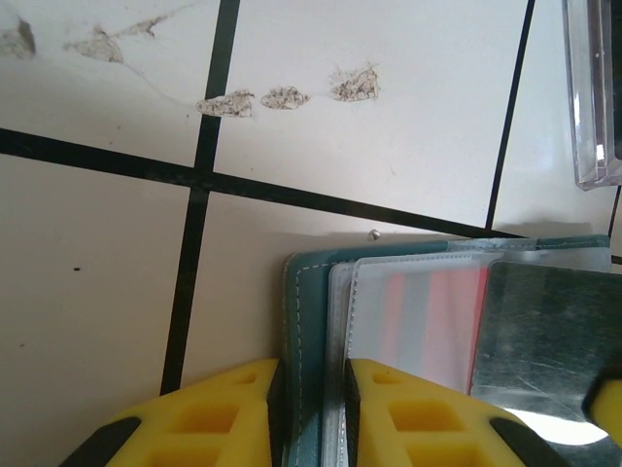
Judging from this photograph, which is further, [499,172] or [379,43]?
[499,172]

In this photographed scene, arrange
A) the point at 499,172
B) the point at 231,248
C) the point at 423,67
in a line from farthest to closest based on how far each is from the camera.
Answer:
the point at 499,172 > the point at 423,67 > the point at 231,248

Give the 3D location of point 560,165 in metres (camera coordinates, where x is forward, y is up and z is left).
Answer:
(0.152, 0.028, -0.100)

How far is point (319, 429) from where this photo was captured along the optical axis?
9.3cm

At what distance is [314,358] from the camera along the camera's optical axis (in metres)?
0.088

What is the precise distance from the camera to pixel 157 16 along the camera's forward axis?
69mm

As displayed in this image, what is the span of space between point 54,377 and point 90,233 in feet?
0.088

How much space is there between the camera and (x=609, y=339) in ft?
0.398

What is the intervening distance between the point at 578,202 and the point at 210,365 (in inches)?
6.51

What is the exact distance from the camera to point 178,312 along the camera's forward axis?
7.9 cm

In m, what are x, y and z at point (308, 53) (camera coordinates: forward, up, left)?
(0.087, 0.041, 0.000)

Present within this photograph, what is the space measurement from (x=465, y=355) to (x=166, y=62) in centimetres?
11.6

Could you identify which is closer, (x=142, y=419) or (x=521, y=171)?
(x=142, y=419)

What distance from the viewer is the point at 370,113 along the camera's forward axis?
9.8 cm

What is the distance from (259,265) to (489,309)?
80 mm

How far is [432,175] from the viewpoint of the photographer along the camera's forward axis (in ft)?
0.372

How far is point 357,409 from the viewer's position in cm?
7.2
